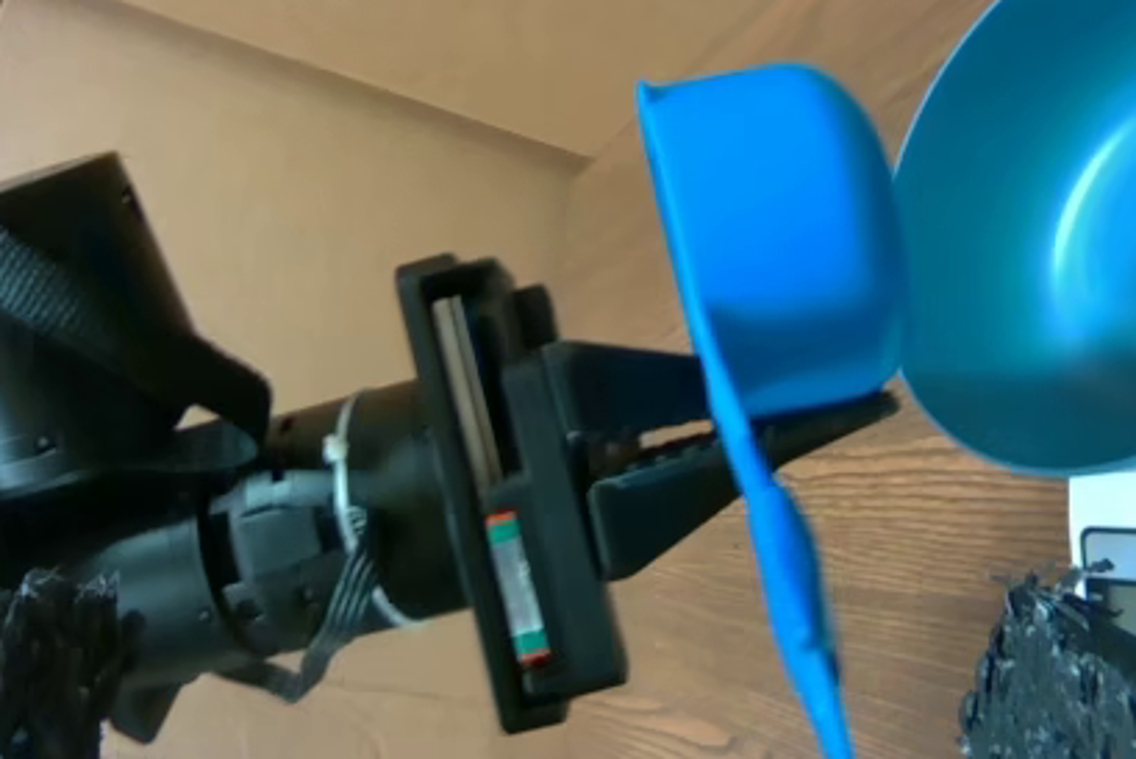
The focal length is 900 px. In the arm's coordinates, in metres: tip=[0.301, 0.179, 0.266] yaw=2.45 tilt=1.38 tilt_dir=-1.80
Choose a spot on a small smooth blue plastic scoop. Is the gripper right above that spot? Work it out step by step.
Small smooth blue plastic scoop: pixel (773, 187)
Spot straight below the gripper: right of the image
Offset right in the image ~ -0.017 m
Offset up in the image ~ 0.101 m
Image right, in the arm's axes = (cos(yaw), sin(yaw)) = (cos(2.45), sin(2.45)) = (-0.770, 0.638)
Image up, in the arm's axes = (-sin(yaw), cos(yaw)) = (-0.638, -0.770)
Move = offset right * image right + offset up * image up = -0.017 * (-0.770, 0.638) + 0.101 * (-0.638, -0.770) = (-0.051, -0.089) m
New position = tip + move = (0.301, 0.179) + (-0.051, -0.089) = (0.250, 0.090) m
Length of the move = sqrt((-0.051)**2 + (-0.089)**2) = 0.103 m
Lined up (within 0.02 m)? 0.103 >= 0.02, so no
